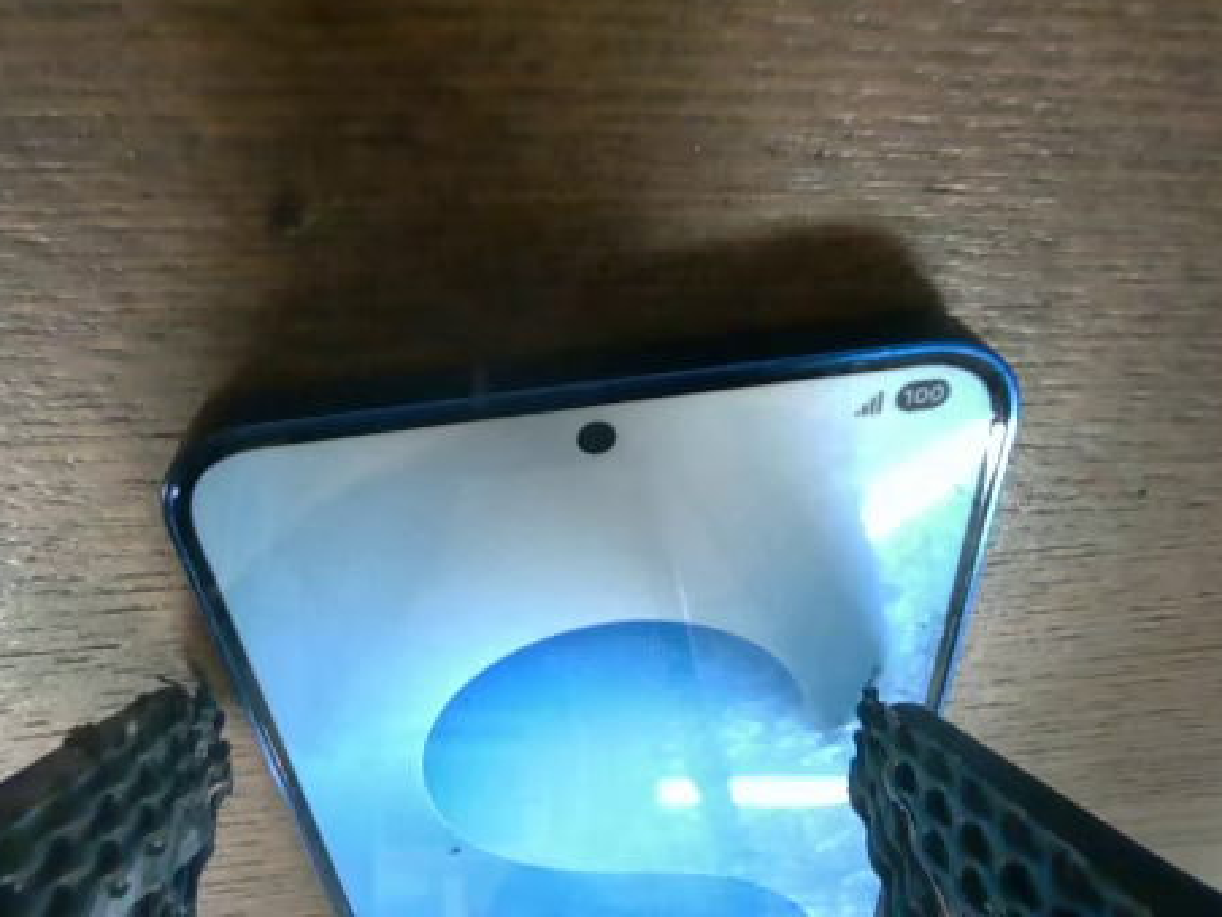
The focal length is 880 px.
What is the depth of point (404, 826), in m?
0.105
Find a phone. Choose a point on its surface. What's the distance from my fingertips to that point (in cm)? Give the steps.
Where the fingertips would meet: pixel (546, 743), depth ≈ 9.5 cm
Phone: pixel (569, 577), depth ≈ 8.5 cm
Ahead = object depth − fingertip depth = 8.5 − 9.5 = -1.0 cm
Right of the fingertips ≈ 0.2 cm
Down from the fingertips ≈ -2.0 cm
Total distance = √(ahead² + right² + down²) = √((-1.0)² + 0.2² + (-2.0)²) = 2.2 cm
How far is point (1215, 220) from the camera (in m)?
0.082
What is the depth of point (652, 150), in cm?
7.2
